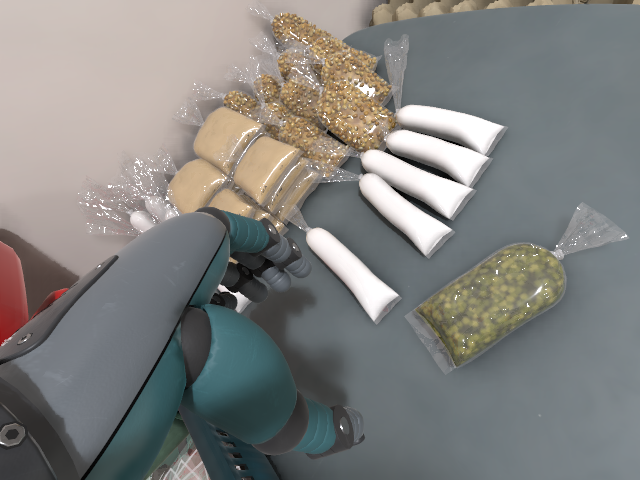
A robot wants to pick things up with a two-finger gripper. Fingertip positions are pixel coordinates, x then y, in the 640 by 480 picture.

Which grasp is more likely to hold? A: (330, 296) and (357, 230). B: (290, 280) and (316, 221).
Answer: A

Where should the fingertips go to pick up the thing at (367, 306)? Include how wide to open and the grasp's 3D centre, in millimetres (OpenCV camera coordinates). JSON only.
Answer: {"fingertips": [[329, 280], [362, 246]], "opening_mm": 49, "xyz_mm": [26, 25, 353]}

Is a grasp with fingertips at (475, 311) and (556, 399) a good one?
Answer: No

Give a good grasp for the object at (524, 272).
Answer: [[464, 267], [534, 341]]

